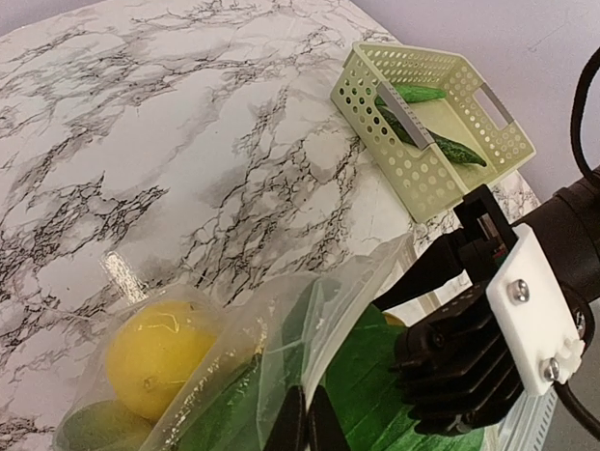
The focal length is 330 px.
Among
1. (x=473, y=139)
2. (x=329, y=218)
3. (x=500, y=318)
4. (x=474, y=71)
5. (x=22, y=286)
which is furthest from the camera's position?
(x=473, y=139)

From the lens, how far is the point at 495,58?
0.49 meters

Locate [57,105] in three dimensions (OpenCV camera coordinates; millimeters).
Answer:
(-231, -114, 236)

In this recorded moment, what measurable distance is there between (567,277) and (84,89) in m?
0.40

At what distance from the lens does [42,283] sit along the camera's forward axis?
18.0 centimetres

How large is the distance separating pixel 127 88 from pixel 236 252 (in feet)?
0.66

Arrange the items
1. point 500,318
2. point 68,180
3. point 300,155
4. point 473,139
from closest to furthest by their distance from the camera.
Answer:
point 500,318 < point 68,180 < point 300,155 < point 473,139

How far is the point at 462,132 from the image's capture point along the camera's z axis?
0.49 metres

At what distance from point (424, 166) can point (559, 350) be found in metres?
0.26

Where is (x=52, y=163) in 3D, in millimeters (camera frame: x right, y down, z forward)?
(-207, -52, 216)

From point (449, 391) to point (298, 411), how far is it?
3.8 cm

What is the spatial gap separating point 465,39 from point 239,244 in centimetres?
58.5

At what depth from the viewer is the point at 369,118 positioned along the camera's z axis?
1.119ft

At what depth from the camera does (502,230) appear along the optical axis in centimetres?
12.3

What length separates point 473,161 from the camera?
0.42 m

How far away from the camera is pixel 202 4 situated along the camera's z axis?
38.2cm

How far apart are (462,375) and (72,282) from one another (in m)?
0.24

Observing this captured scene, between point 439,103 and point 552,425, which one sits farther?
point 439,103

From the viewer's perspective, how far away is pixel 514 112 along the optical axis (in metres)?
0.52

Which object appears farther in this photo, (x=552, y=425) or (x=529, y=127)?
(x=529, y=127)

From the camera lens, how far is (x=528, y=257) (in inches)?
3.13

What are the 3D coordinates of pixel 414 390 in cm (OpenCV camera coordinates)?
(3.0, 4.3, 7.4)

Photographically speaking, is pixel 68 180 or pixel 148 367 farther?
pixel 68 180
